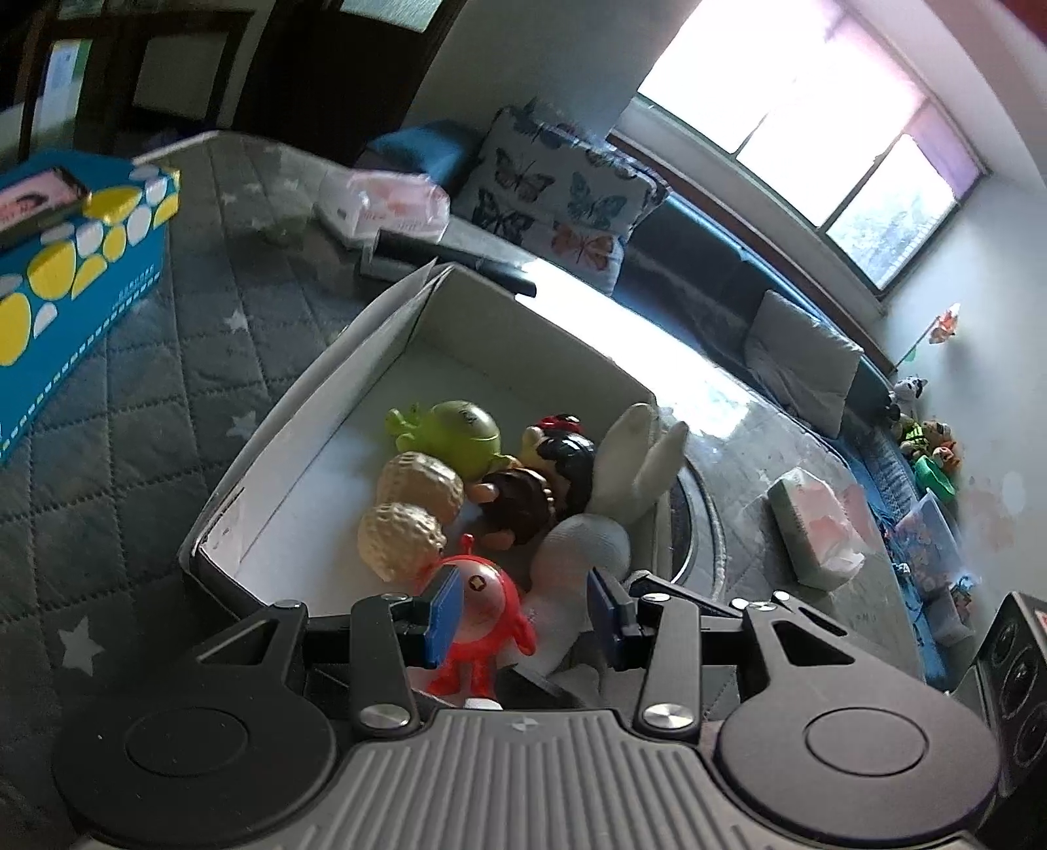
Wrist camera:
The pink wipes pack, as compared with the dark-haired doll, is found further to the left in the image.
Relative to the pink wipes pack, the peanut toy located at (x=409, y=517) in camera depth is closer.
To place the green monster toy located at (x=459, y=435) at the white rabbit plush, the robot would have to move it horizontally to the right in the image.
